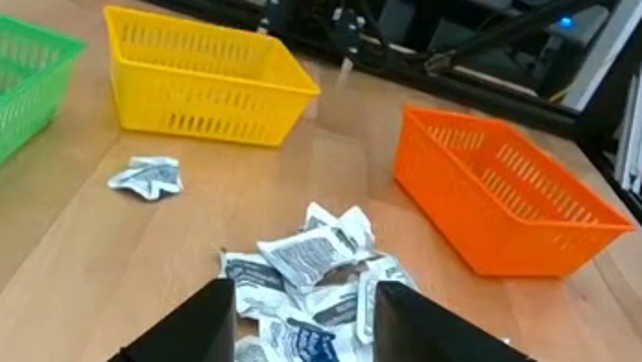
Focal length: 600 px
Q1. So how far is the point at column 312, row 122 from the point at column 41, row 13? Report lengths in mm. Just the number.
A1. 283

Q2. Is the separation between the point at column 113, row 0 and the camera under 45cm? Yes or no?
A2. No

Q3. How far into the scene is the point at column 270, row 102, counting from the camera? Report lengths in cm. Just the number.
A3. 43.5

